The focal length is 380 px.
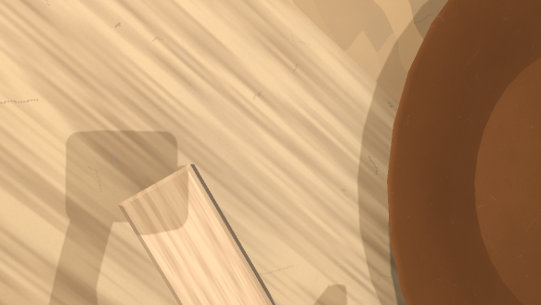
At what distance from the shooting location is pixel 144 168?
0.156 meters

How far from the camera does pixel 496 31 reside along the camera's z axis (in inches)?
6.70

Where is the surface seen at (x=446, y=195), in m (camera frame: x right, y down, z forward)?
(0.079, 0.019, 0.167)

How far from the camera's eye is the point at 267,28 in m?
0.166

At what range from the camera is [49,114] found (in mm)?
150

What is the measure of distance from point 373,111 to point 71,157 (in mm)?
130

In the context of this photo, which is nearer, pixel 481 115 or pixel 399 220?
pixel 399 220

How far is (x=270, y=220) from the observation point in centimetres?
16.3

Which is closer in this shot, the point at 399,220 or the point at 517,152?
the point at 399,220

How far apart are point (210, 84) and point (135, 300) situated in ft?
0.309

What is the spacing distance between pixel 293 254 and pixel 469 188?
8.8 centimetres

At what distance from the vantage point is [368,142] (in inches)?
6.77

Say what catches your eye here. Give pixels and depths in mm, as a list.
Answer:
- block (199, 252): 120 mm

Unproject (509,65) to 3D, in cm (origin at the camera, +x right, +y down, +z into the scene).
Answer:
(11.5, -4.1, 17.8)

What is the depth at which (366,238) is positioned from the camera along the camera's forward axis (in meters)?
0.170

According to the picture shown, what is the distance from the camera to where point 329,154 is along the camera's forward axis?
0.169m

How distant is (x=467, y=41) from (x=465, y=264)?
99 millimetres
